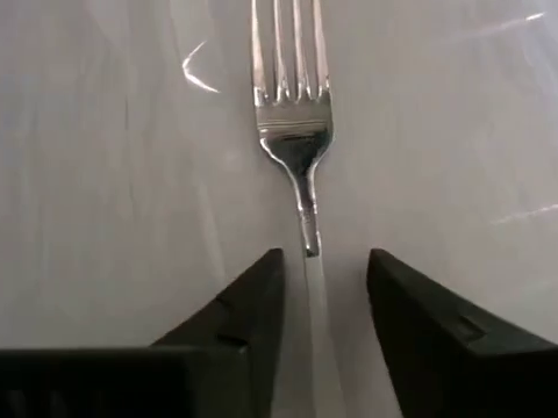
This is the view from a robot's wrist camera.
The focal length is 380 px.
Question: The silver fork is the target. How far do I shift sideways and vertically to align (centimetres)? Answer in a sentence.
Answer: The lateral and vertical move bringing the gripper in line with the silver fork is 1.2 cm left and 4.1 cm up.

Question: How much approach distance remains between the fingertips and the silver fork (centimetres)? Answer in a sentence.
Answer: Moving straight along its axis, the tool tip reaches the level of the silver fork after 2.8 cm.

